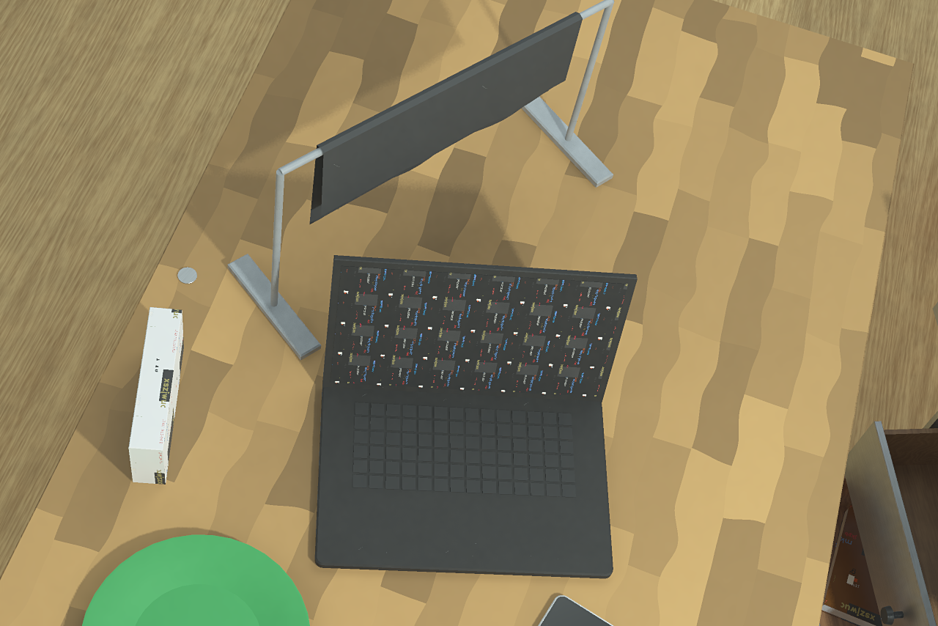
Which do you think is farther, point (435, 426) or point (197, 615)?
point (435, 426)

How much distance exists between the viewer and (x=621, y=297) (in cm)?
170.9

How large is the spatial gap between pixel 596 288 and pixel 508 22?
2.008 feet

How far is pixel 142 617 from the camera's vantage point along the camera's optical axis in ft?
5.331

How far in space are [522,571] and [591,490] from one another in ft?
0.445

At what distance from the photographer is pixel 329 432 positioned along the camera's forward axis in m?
1.764

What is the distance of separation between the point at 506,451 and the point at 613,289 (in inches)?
9.46

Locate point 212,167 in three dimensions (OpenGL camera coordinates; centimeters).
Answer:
(-33.5, 19.0, -195.5)

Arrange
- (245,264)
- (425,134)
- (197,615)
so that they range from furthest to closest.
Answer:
(245,264), (425,134), (197,615)

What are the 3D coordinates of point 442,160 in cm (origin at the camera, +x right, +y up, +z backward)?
(-3.6, 20.6, -201.2)

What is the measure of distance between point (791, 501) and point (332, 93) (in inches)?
32.15

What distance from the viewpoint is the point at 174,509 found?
170.0 centimetres

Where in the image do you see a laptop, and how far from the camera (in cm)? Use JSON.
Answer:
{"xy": [467, 418], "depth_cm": 179.7}

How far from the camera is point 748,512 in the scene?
70.78 inches

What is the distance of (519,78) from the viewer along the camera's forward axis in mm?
1797

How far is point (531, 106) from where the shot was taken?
206.7 centimetres

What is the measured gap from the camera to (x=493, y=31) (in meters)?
2.146

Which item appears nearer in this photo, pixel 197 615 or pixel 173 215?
pixel 197 615
